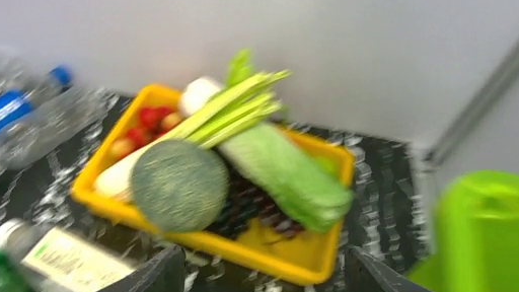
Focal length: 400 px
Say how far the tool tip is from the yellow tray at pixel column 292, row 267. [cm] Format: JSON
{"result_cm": 39.2}
